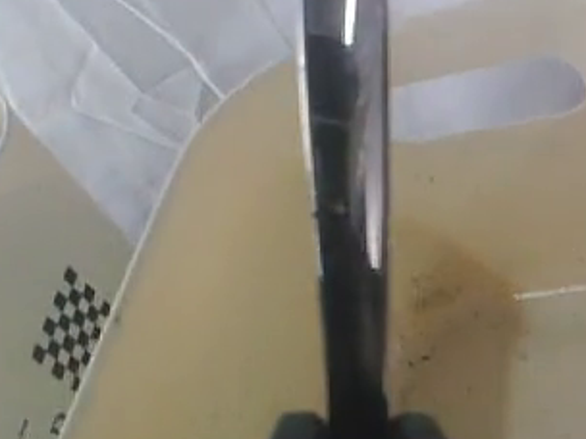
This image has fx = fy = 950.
[request] What's the 3D distance the spot at pixel (x=245, y=345) to the spot at pixel (x=20, y=230)?
[reply] 126 millimeters
[request] What's the 3D distance the spot at pixel (x=494, y=52) to the spot at pixel (x=160, y=310)?
[reply] 133 millimeters
[request] What's the 3D distance the spot at pixel (x=292, y=145) to the spot at pixel (x=105, y=262)?
[reply] 156 millimeters
[request] The spot at pixel (x=292, y=145) vs the spot at pixel (x=105, y=262): is the first one nearer the camera? Write 1 for yes and 0 for no.
[reply] 1
[request] Looking at this photo, what's the depth of the spot at pixel (x=160, y=310)?
[reply] 306 millimeters
